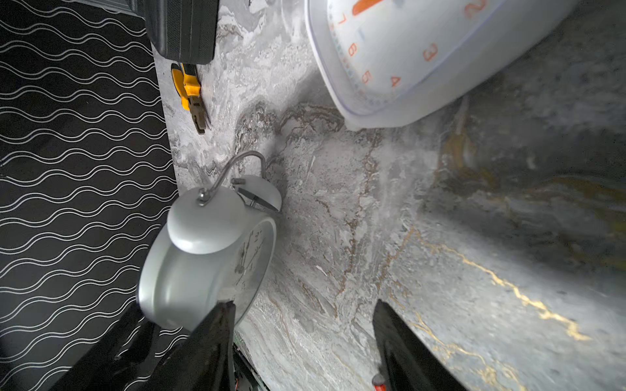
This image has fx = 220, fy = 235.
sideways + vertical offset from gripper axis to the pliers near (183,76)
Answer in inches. left by 7.9 inches, up by 3.3 inches
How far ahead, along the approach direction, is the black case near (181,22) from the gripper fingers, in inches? 9.3 inches
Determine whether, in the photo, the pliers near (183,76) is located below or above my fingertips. above
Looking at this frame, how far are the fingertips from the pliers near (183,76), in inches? 15.7 inches
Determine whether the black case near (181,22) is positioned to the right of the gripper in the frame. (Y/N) N
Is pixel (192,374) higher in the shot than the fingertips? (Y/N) N
